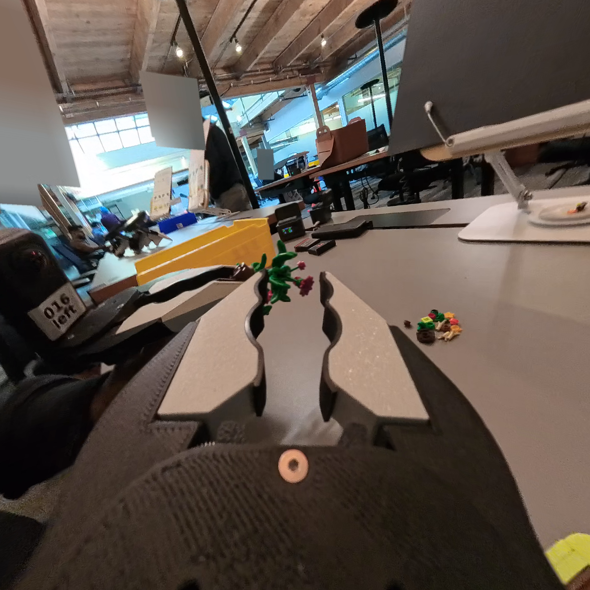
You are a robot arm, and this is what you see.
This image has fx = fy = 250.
> Depth reading at the yellow bin at (207, 249) (cm)? Number only.
48.1
> the depth at pixel (116, 48) (cm)? Number only.
408.7
> Would you say the grey table at (447, 281) is behind pixel (159, 324), depth-wise, from the camera's view? Reply YES or NO.
YES
> Which one is more distant from the lens: pixel (88, 393) or pixel (219, 400)?
pixel (88, 393)
